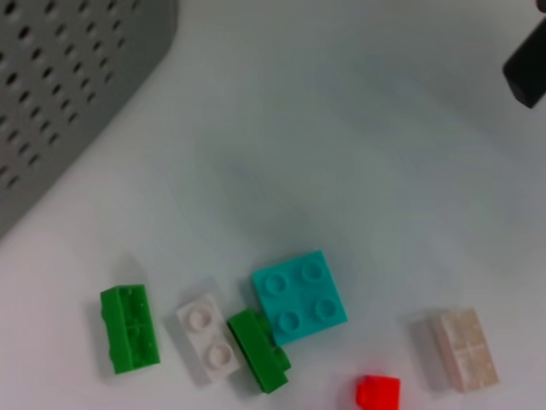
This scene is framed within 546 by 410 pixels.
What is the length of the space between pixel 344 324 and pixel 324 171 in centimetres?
6.7

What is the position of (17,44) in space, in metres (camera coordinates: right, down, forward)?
(-0.066, -0.043, 0.139)

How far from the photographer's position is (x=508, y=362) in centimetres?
21.9

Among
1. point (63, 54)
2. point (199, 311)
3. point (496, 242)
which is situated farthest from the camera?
point (496, 242)

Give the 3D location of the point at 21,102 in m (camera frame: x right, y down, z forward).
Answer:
(-0.073, -0.031, 0.155)

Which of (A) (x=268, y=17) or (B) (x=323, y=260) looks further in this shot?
(A) (x=268, y=17)

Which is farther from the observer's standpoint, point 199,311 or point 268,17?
point 268,17

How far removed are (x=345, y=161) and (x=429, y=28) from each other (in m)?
0.08

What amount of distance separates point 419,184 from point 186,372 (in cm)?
12.8

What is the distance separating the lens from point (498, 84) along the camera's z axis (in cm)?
25.2

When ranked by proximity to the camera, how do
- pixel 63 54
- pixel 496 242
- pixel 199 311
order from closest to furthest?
pixel 63 54, pixel 199 311, pixel 496 242

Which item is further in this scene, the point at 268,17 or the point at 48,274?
the point at 268,17

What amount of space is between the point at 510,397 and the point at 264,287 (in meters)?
0.11

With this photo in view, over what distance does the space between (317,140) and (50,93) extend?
114mm

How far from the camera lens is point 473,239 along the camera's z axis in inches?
9.08

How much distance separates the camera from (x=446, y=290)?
224 millimetres

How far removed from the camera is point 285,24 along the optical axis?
247mm

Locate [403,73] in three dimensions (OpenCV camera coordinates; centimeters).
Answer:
(6.4, -6.4, 24.8)

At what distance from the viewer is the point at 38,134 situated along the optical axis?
174mm

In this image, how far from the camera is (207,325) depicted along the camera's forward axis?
7.80 inches

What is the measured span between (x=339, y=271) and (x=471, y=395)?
0.238 ft

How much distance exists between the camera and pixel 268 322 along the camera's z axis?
0.670ft

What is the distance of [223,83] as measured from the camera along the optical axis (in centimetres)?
23.6
